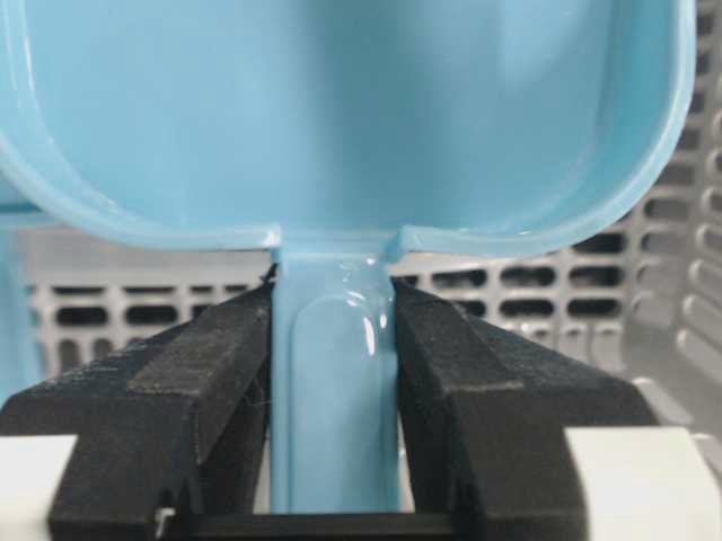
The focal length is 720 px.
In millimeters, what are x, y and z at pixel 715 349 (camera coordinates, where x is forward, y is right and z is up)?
(275, 141, -32)

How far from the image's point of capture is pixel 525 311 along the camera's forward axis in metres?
0.31

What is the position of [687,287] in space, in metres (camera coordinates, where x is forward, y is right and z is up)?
(0.288, 0.137, -0.009)

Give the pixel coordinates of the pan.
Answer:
[339, 112]

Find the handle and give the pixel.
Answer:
(333,382)

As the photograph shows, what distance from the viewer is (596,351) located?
0.31 m

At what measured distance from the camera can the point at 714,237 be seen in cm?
27.5

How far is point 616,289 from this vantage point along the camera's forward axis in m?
0.30

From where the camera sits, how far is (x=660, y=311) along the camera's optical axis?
300 mm

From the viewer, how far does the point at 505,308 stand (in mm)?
310

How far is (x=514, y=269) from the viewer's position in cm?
30.6

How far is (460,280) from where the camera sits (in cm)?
30.4

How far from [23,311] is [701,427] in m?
0.25

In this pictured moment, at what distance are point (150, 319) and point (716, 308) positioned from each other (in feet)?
0.73
